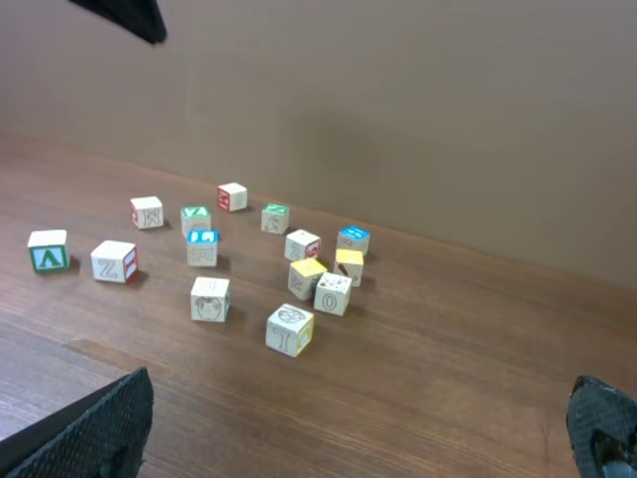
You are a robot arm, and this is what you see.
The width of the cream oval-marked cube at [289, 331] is 4 cm.
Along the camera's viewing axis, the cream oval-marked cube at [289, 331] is 36 cm out.
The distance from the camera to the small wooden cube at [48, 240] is 42 cm.
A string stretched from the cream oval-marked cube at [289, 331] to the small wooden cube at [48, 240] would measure 27 cm.
